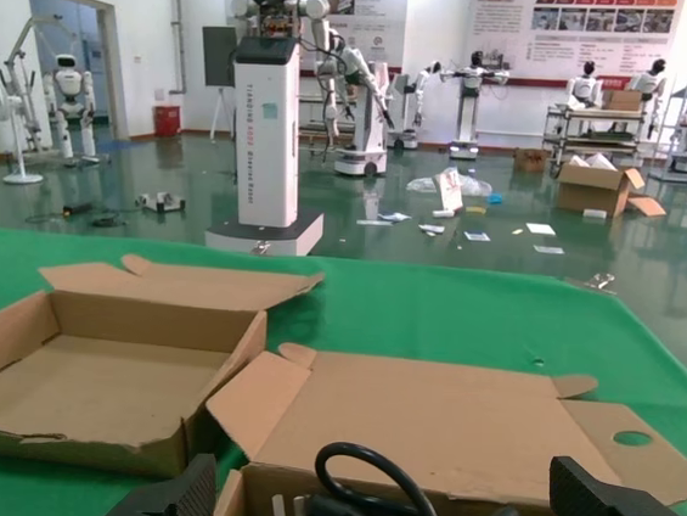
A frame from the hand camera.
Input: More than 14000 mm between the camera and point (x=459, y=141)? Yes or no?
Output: No
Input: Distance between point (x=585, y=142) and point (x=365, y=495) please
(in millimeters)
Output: 6194 mm
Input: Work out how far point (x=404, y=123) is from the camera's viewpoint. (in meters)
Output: 6.666 m
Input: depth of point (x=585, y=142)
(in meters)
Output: 5.579 m
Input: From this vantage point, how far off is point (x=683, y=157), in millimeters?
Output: 5314 mm
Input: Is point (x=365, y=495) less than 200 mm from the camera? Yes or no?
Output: No
